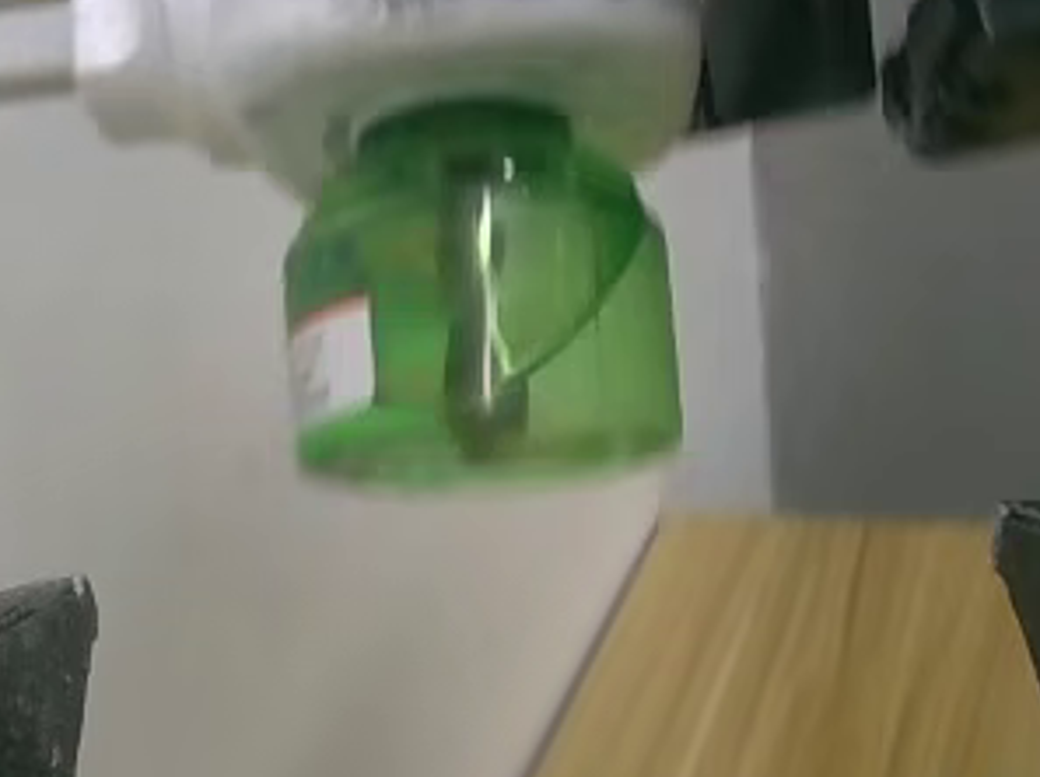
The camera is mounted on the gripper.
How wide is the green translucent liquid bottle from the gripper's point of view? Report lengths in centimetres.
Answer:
3.9 cm
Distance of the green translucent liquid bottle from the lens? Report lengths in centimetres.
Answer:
13.0 cm
